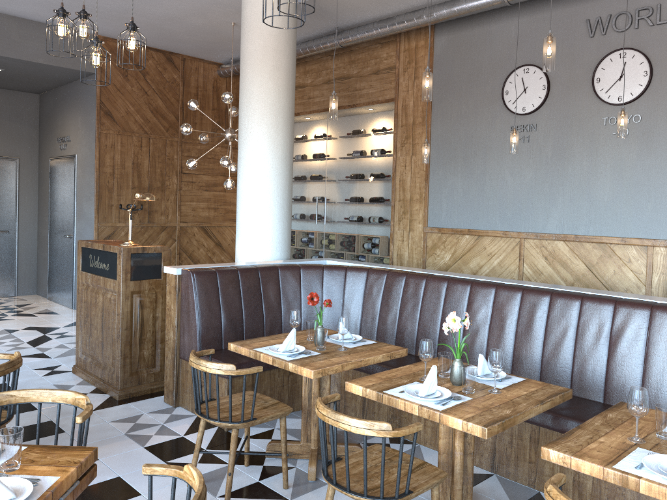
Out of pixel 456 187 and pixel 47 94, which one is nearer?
pixel 456 187

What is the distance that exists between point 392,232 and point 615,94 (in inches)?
126

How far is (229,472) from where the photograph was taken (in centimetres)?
317

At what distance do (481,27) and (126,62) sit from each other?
5.15 meters

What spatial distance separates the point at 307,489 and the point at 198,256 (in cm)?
660

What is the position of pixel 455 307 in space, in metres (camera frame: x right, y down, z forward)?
(0.95, 0.64, 4.50)

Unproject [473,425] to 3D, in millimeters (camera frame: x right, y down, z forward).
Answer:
(608, 866, 2498)

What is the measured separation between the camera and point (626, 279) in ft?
18.7

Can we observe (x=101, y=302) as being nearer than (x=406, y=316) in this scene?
No

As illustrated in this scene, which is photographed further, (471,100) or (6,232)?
(6,232)

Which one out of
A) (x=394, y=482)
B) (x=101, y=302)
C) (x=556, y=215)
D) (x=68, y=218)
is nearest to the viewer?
(x=394, y=482)

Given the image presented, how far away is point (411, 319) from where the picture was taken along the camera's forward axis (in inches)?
188

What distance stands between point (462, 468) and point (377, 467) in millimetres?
547

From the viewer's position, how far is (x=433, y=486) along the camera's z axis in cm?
257

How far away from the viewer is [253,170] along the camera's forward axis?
19.5 feet

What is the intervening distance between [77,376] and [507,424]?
14.4 feet

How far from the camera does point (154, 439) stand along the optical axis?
4099 millimetres

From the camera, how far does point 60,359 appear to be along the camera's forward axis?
20.0 ft

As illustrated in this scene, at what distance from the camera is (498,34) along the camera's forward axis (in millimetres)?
6718

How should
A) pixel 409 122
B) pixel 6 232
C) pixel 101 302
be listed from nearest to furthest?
pixel 101 302, pixel 409 122, pixel 6 232

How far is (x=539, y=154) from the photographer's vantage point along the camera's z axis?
636 cm

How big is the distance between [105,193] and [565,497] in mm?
7950

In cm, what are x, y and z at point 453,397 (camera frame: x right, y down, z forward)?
(59, 84, 282)
